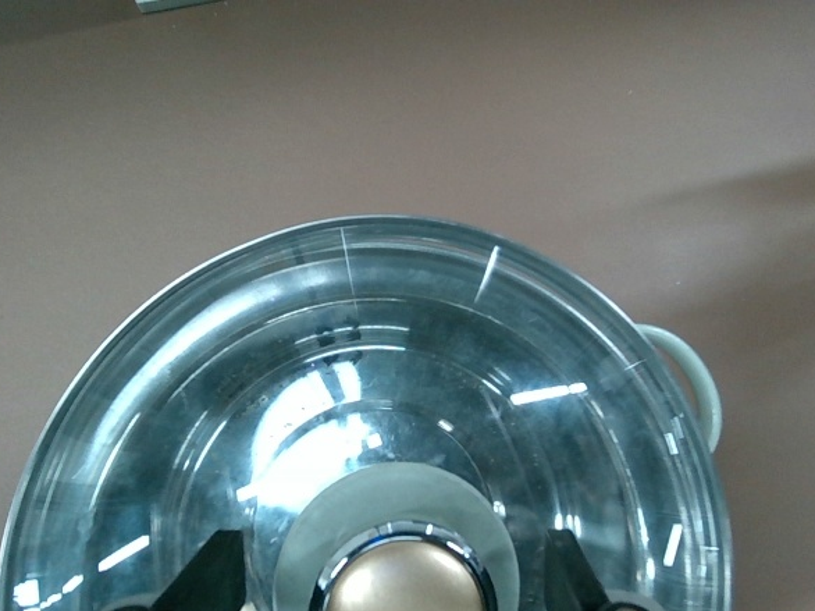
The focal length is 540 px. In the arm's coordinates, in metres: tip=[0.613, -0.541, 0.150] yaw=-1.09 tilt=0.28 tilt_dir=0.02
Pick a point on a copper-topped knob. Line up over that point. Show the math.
Copper-topped knob: at (399, 610)
Spot straight below the gripper: (394, 543)
Offset right in the picture ≈ -0.001 m
Offset up in the picture ≈ -0.012 m
Picture right, in the arm's axes = (cos(yaw), sin(yaw)) = (cos(-1.09), sin(-1.09)) = (0.462, -0.887)
Picture up, in the arm's axes = (-sin(yaw), cos(yaw)) = (0.887, 0.462)
Move = offset right × picture right + offset up × picture up = -0.001 × (0.462, -0.887) + (-0.012) × (0.887, 0.462) = (-0.011, -0.005) m
Target = tip + move = (0.613, -0.541) + (-0.011, -0.005) = (0.602, -0.546) m
Length of the move = √((-0.011)² + (-0.005)²) = 0.012 m
Lined up before the move (within 0.02 m)? 0.012 < 0.02, so yes
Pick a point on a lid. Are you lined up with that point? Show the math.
Lid: at (397, 362)
Spot straight below the gripper: (394, 543)
Offset right in the picture ≈ 0.003 m
Offset up in the picture ≈ 0.059 m
Picture right, in the arm's axes = (cos(yaw), sin(yaw)) = (cos(-1.09), sin(-1.09)) = (0.462, -0.887)
Picture up, in the arm's axes = (-sin(yaw), cos(yaw)) = (0.887, 0.462)
Move = offset right × picture right + offset up × picture up = 0.003 × (0.462, -0.887) + 0.059 × (0.887, 0.462) = (0.054, 0.025) m
Target = tip + move = (0.613, -0.541) + (0.054, 0.025) = (0.667, -0.516) m
Length of the move = √(0.054² + 0.025²) = 0.060 m
Lined up (within 0.02 m)? 0.060 ≥ 0.02, so no
